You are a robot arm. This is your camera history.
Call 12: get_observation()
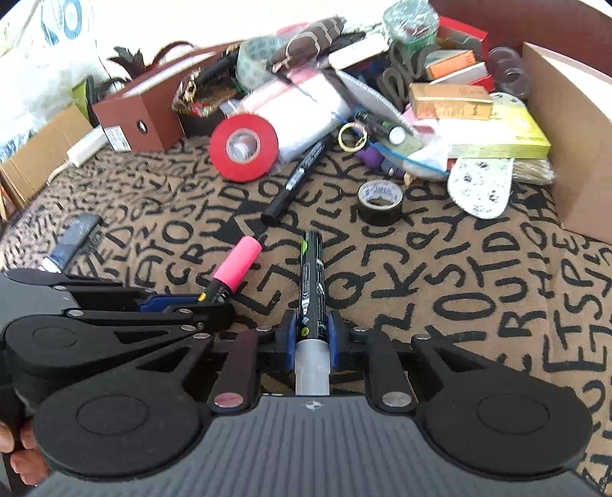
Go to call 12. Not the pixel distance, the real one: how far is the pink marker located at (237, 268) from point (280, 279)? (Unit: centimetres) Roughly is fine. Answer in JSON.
{"result_cm": 3}
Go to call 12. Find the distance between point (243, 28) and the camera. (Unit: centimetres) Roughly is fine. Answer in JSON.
{"result_cm": 47}
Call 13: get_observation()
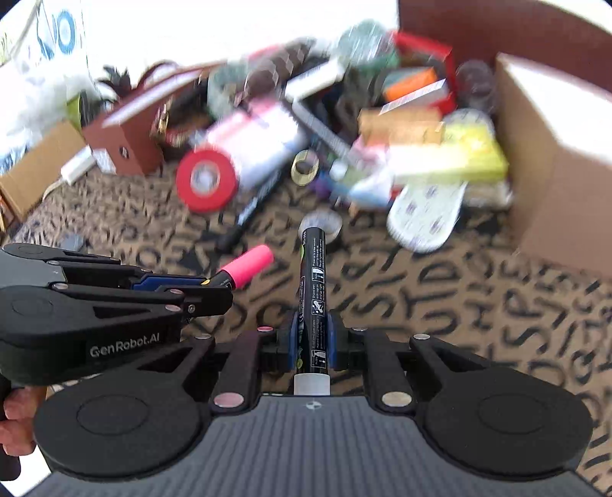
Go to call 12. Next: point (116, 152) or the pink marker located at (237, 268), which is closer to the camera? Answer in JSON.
{"result": "pink marker located at (237, 268)"}
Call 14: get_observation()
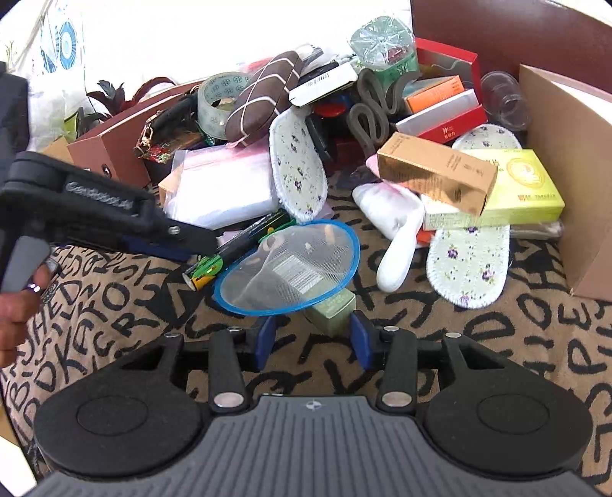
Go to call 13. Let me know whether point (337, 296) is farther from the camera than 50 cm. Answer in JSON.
{"result": false}
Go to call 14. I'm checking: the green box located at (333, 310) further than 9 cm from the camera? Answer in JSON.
{"result": true}
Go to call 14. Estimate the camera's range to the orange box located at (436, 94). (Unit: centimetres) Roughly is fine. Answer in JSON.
{"result_cm": 24}
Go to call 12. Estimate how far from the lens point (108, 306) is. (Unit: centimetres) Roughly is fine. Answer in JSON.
{"result_cm": 13}
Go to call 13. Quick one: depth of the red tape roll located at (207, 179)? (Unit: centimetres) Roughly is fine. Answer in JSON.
{"result_cm": 31}
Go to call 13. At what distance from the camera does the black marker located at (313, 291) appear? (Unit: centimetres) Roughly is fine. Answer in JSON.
{"result_cm": 15}
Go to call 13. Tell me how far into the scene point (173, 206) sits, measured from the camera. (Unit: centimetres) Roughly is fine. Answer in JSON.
{"result_cm": 34}
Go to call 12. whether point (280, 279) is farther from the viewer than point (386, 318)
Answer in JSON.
{"result": true}
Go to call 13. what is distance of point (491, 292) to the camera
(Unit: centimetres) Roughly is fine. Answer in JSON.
{"result_cm": 20}
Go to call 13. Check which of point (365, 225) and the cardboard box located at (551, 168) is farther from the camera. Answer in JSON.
{"result": "point (365, 225)"}
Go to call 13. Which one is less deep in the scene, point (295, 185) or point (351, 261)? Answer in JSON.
{"result": "point (351, 261)"}
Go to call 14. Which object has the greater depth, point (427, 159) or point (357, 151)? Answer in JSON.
{"result": "point (357, 151)"}
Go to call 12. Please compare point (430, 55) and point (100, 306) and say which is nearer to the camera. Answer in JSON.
{"result": "point (100, 306)"}
